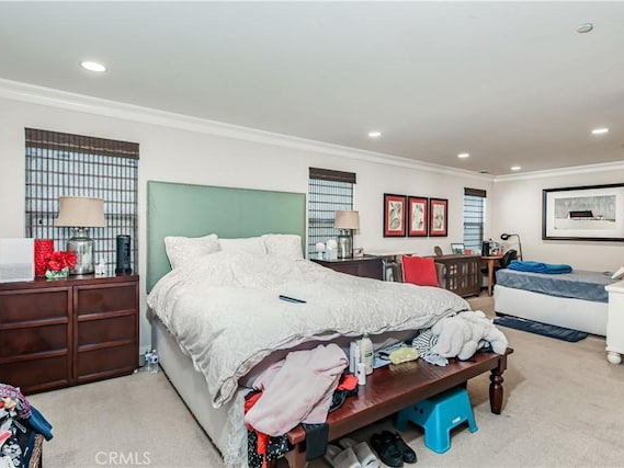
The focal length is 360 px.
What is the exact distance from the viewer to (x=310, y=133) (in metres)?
4.38

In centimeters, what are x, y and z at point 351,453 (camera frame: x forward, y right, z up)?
(192, 21, -117)

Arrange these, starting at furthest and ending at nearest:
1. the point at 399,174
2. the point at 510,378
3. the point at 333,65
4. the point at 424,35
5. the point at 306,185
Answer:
1. the point at 399,174
2. the point at 306,185
3. the point at 510,378
4. the point at 333,65
5. the point at 424,35

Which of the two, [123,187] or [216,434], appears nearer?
[216,434]

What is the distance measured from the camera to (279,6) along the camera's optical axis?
6.15 ft

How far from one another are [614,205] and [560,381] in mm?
4646

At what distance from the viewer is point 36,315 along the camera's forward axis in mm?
2715

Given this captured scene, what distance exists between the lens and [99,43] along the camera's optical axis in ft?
7.36

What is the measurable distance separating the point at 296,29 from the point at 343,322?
1749 mm

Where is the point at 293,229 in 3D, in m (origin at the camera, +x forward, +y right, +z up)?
(4.57, -0.24, 0.06)

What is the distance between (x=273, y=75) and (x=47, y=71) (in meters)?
1.69

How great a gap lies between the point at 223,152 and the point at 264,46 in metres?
1.93

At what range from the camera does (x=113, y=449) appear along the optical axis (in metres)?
2.09

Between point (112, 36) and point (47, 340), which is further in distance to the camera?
point (47, 340)

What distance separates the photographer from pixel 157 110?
351 cm

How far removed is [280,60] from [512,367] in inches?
132

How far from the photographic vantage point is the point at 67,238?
3.22m

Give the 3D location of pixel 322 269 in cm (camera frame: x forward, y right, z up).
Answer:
(364, 11, -36)

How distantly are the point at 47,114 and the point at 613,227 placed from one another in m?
8.14

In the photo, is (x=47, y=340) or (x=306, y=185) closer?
(x=47, y=340)

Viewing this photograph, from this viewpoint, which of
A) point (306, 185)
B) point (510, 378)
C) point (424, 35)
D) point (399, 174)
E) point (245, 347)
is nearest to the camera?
point (245, 347)

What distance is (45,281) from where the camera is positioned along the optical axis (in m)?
2.76

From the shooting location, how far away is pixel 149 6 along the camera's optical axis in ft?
6.12
